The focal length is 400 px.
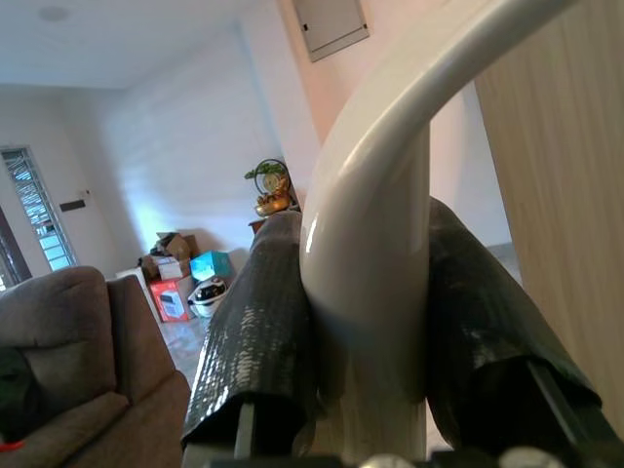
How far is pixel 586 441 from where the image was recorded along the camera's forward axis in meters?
0.082

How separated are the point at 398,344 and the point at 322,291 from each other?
0.63 inches

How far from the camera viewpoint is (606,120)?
0.628 metres

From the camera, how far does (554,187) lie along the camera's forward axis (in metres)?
0.697

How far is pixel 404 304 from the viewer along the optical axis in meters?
0.062

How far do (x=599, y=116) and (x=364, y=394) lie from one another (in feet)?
2.461

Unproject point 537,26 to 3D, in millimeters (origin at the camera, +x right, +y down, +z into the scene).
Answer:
(48, -44, 85)

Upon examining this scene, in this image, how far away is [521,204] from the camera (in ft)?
2.391

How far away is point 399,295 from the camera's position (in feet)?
0.202

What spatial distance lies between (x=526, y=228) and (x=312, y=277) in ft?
2.560

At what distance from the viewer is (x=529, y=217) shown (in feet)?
2.387

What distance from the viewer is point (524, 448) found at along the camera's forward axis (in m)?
0.088

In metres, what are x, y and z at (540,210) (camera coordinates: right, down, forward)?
(0.416, -0.036, 0.716)

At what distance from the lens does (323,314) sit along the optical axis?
0.210ft

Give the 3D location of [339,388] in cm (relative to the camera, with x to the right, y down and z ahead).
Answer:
(0.5, 2.8, 7.0)
